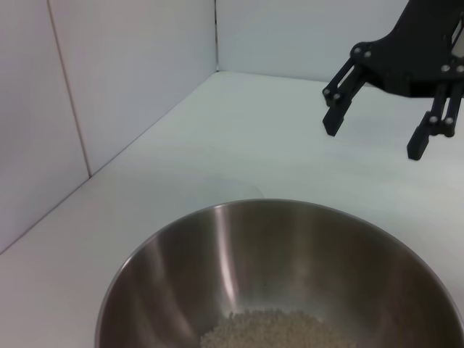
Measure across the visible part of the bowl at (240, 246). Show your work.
Physical span ≈ 20.9 cm
Edges: (117, 273), (434, 273)
Span in pixels = 434 - 117 = 317 px
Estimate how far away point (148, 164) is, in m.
0.585
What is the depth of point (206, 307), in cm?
36.6
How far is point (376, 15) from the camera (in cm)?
70.3
